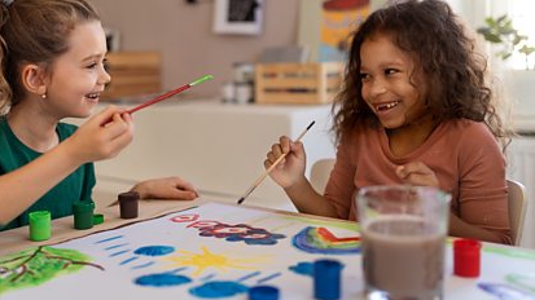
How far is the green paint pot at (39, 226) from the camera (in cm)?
93.3
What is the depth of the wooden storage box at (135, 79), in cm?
270.1
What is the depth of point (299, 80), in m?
2.15
